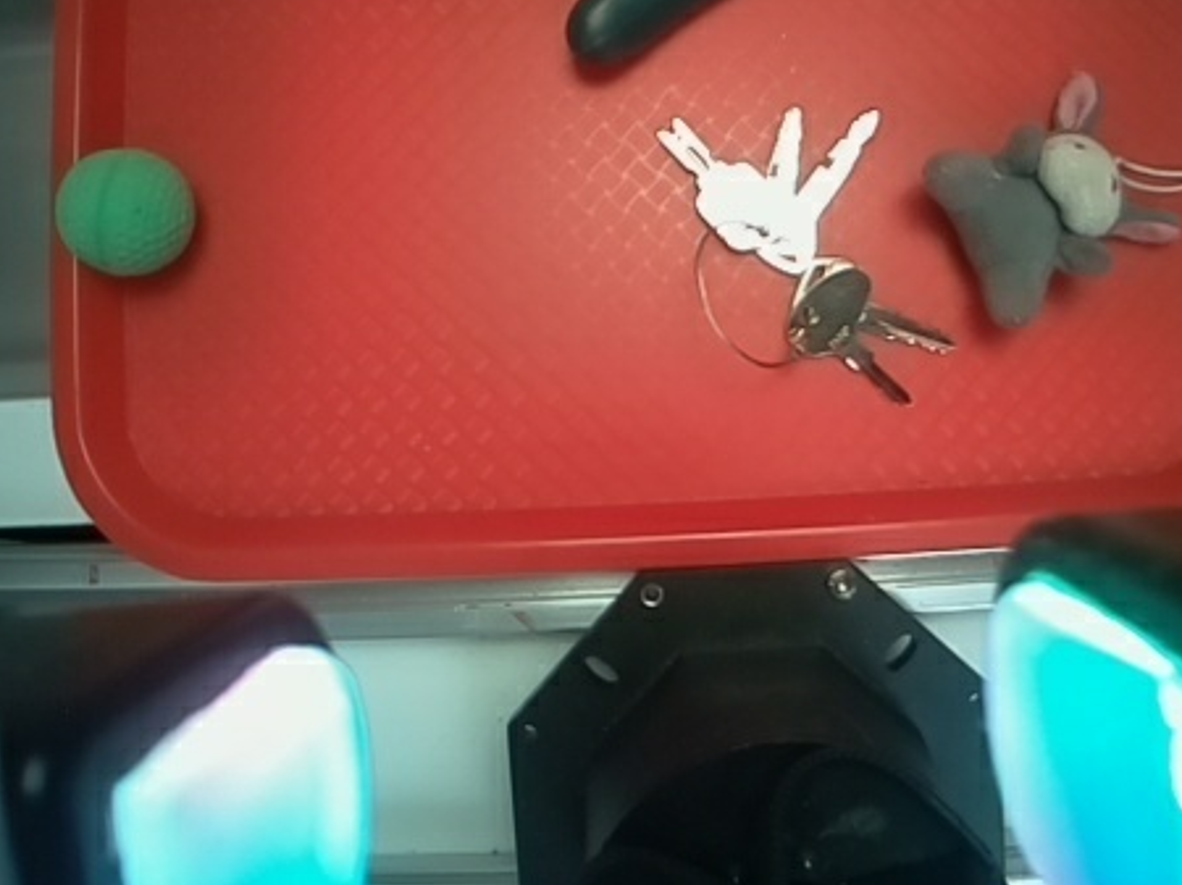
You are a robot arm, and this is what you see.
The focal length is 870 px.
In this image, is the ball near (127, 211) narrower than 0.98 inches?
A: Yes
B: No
B

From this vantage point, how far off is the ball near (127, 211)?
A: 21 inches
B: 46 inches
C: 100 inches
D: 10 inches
D

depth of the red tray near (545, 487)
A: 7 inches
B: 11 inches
B

